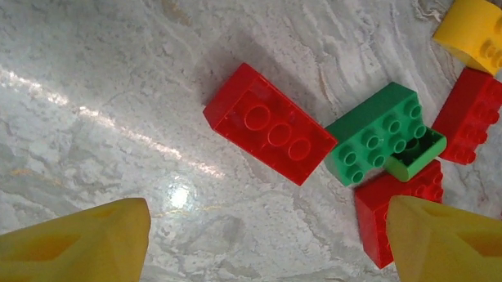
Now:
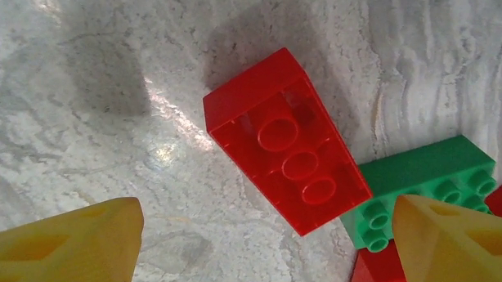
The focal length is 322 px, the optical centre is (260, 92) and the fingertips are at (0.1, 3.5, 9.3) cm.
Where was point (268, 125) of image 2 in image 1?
[249, 113]
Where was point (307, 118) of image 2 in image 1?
[272, 102]
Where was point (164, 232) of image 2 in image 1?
[205, 221]
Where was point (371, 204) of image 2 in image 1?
[341, 149]
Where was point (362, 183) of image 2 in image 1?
[327, 134]
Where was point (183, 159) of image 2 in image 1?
[202, 160]
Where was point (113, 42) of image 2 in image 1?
[134, 94]
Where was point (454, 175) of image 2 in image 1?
[391, 110]
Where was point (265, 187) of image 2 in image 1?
[261, 156]
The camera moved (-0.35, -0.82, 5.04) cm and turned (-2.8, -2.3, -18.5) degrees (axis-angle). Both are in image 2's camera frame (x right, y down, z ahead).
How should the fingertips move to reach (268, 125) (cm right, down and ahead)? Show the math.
Match in image 1: (249, 113)
Lens distortion: small
Corrected for the turn = (249, 113) rotated by (2.8, 2.3, 18.5) degrees = (258, 95)
Shift in y = 95 - 125 = -30 px
Pixels from centre = 95 - 92 = 3 px
Depth = (focal length * move down - pixels from centre * move ahead) / shift = (322 * (-0.82) - 3 * 5.04) / (-30) = (-264.04 - 15.12) / (-30) = -279.16 / (-30) = 9.3 cm
Right of the camera = (x - centre x) * depth / focal length = (268 - 260) * 9.3 / 322 = 0.2 cm
Down from the camera = (y - centre y) * depth / focal length = (125 - 92) * 9.3 / 322 = 1.0 cm
Offset = (right, down, depth) - fingertips = (0.2, 1.0, 9.3) - (0.1, 3.5, 9.3) = (0.1, -2.5, 0.0) cm
Between the fingers? no
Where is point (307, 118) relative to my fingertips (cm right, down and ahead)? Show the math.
Match in image 1: (272, 102)
Lens distortion: small
Corrected for the turn = (272, 102) rotated by (2.8, 2.3, 18.5) degrees = (283, 92)
Shift in y = 92 - 118 = -26 px
Pixels from centre = 92 - 92 = 0 px
Depth = (focal length * move down - pixels from centre * move ahead) / shift = (322 * (-0.82) - 0 * 5.04) / (-26) = (-264.04 - 0) / (-26) = -264.04 / (-26) = 10.2 cm
Right of the camera = (x - centre x) * depth / focal length = (307 - 260) * 10.2 / 322 = 1.5 cm
Down from the camera = (y - centre y) * depth / focal length = (118 - 92) * 10.2 / 322 = 0.8 cm
Offset = (right, down, depth) - fingertips = (1.5, 0.8, 10.2) - (0.1, 3.5, 9.3) = (1.4, -2.7, 0.9) cm
Between the fingers? no
